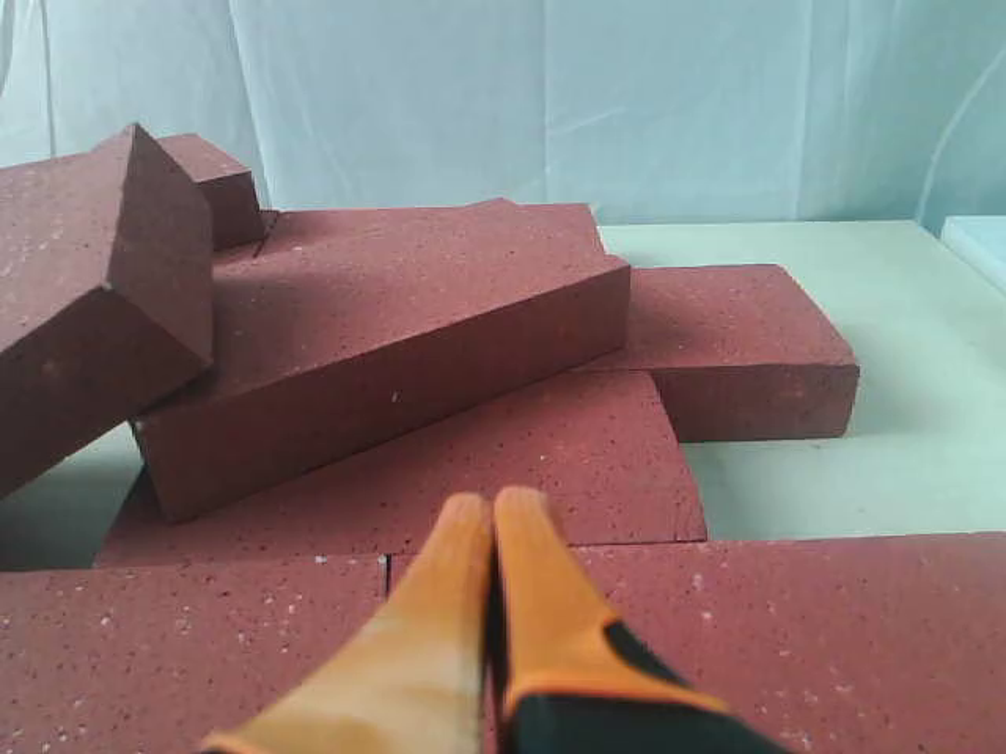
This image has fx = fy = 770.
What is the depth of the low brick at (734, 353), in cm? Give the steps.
Physical size ≈ 12.2 cm
Edge pixels: (618, 353), (852, 353)
Size in the image = 852 - 618 = 234 px
Distance from the camera = focal length * physical size / size in the image = 770 * 12.2 / 234 = 40.1 cm
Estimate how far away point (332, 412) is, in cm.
32.8
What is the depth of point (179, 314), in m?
0.288
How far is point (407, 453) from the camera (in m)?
0.344
